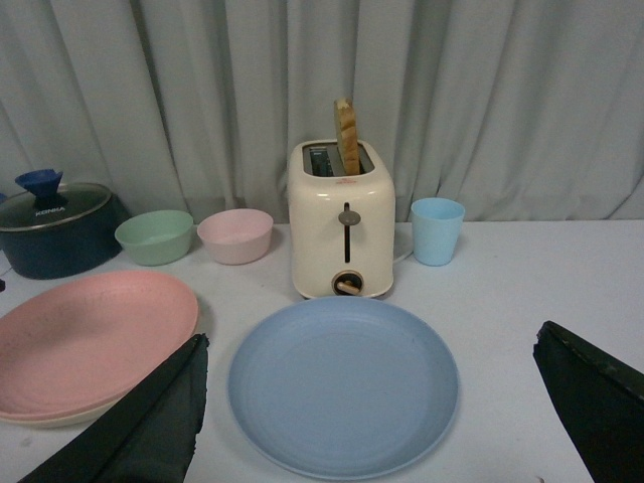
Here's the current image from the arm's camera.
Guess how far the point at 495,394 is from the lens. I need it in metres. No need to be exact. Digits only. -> 0.40
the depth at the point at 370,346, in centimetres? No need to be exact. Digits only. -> 45
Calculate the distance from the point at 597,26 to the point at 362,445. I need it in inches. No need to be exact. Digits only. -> 24
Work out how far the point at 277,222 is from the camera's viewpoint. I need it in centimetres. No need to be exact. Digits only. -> 72
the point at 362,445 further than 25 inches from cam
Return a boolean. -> False
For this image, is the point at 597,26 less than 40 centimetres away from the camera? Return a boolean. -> False
